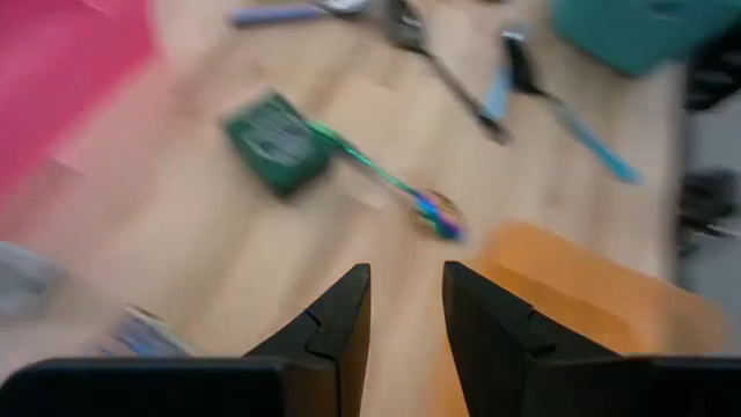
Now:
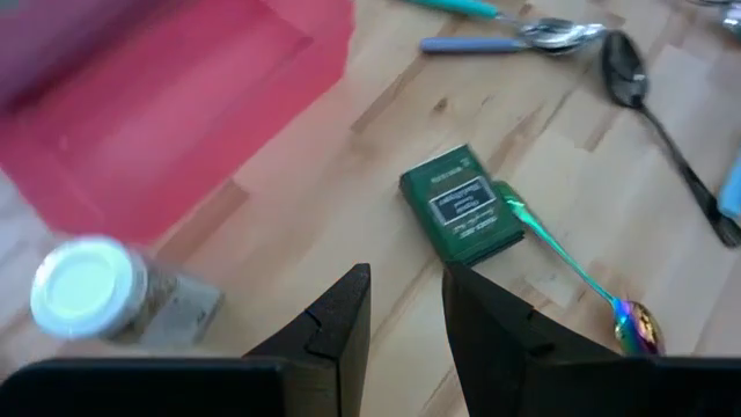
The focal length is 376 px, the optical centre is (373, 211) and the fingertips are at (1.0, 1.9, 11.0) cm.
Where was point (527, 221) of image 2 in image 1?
[343, 148]
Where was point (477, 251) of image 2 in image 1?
[302, 176]
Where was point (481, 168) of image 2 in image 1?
[294, 111]
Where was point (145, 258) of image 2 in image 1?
out of view
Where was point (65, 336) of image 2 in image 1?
out of view
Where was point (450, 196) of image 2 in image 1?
[269, 134]
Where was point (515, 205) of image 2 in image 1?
[330, 137]
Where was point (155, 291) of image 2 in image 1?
out of view
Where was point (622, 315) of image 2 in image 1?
[424, 202]
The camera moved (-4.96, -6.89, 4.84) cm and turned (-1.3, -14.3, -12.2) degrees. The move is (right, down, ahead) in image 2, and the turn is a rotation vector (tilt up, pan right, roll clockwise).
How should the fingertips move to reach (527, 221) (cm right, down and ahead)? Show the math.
In image 1: (343, 148)
Lens distortion: small
Corrected for the turn = (343, 148) rotated by (1.3, 14.3, 12.2) degrees = (452, 143)
Parallax in y = 143 - 221 = -78 px
Pixels from centre = 143 - 211 = -68 px
Depth = (focal length * move down - pixels from centre * move ahead) / parallax = (376 * (-6.89) - (-68) * 4.84) / (-78) = (-2590.64 - (-329.12)) / (-78) = -2261.52 / (-78) = 29.0 cm
Right of the camera = (x - centre x) * depth / focal length = (527 - 373) * 29.0 / 376 = 11.9 cm
Down from the camera = (y - centre y) * depth / focal length = (221 - 211) * 29.0 / 376 = 0.8 cm
From the fingertips = (right, down, depth) - fingertips = (11.9, 0.8, 29.0) - (1.0, 1.9, 11.0) = (10.9, -1.1, 18.0) cm
Between the fingers? no
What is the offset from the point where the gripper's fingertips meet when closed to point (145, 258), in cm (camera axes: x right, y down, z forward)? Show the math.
In image 1: out of view, so can't triangulate
Depth by eye ≈ 18.5 cm
Right of the camera ≈ -11.4 cm
Down from the camera ≈ 2.3 cm
From the fingertips = (right, down, depth) - fingertips = (-11.4, 2.3, 18.5) - (1.0, 1.9, 11.0) = (-12.4, 0.4, 7.5) cm
Between the fingers? no
